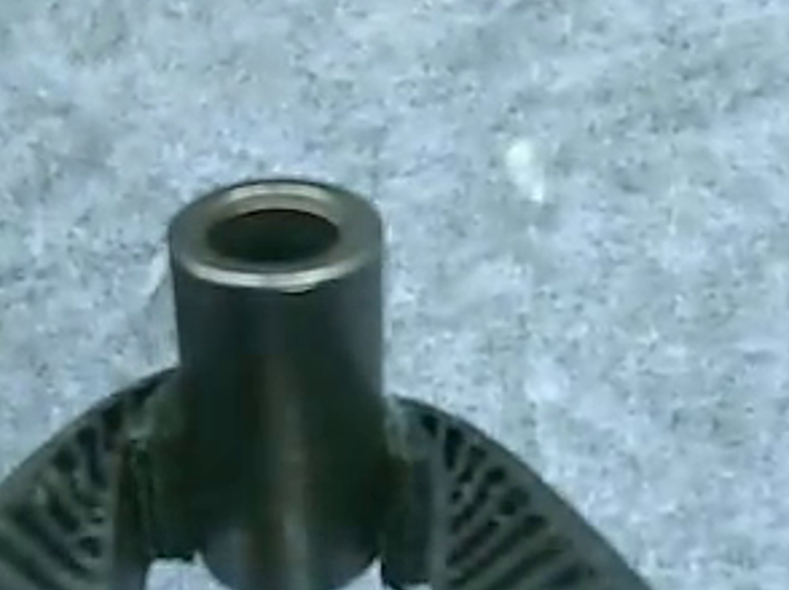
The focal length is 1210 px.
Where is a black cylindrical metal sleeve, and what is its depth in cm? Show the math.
Location: (248, 395)
Endpoints: (177, 392), (381, 385)
Apparent size = √((381 - 177)² + (392 - 385)²) = 204 px
True size ≈ 1.9 cm
Depth = focal length × true size / apparent size = 1210 × 1.9 / 204 = 11.3 cm
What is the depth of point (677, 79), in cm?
17.3
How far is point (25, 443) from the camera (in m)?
0.174
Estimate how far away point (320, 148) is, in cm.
17.7
